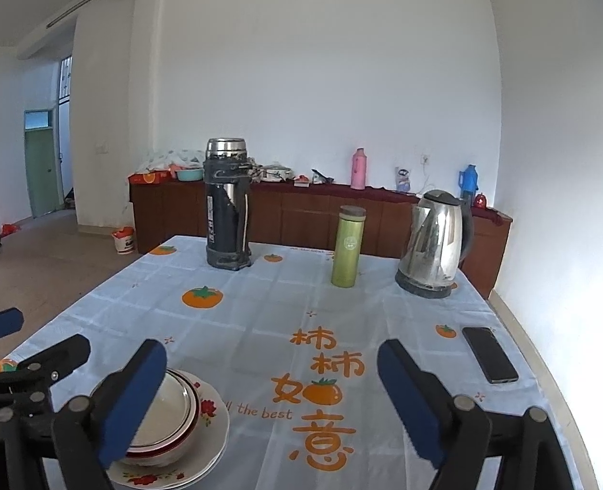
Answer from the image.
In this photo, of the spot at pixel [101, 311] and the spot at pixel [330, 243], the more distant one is the spot at pixel [330, 243].
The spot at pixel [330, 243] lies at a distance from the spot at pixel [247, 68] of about 1.86 m.
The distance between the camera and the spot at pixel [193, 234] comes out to 2.64 m.
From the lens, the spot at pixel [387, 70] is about 2.27 m away.
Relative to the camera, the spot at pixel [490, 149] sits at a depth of 2.29 m.
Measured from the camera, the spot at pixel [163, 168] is 2.58 m away.
